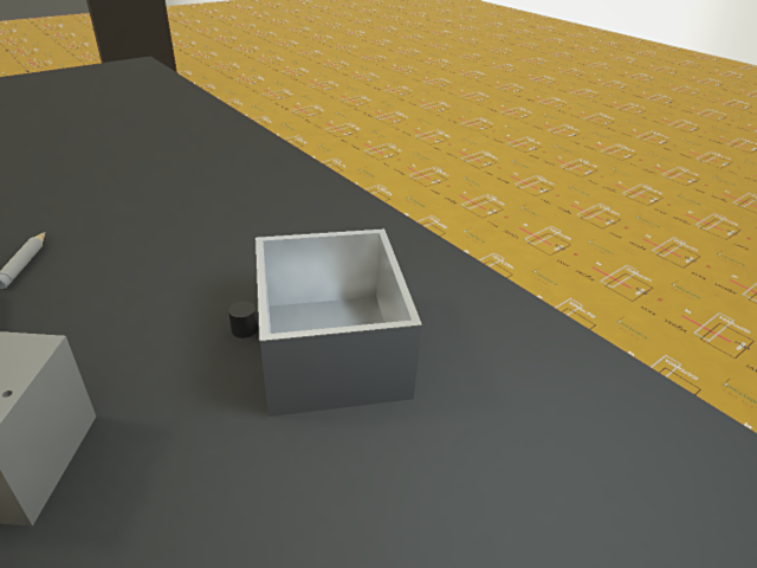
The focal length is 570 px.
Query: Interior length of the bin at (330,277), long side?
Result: 113mm.
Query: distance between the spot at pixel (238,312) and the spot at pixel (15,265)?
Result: 227mm.
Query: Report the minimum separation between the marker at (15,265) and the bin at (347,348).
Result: 226mm.
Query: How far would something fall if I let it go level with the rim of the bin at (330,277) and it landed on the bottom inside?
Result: 66mm.
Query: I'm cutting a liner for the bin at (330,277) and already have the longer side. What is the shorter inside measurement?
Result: 94mm.
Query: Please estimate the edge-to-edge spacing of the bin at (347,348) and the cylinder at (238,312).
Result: 5mm.
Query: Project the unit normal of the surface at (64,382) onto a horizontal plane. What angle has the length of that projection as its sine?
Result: 90 deg.
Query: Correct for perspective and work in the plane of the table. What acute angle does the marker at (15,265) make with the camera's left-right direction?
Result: 89 deg.
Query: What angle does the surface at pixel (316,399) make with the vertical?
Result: 0 deg.
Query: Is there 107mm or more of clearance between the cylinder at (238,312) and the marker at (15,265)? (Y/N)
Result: Y.
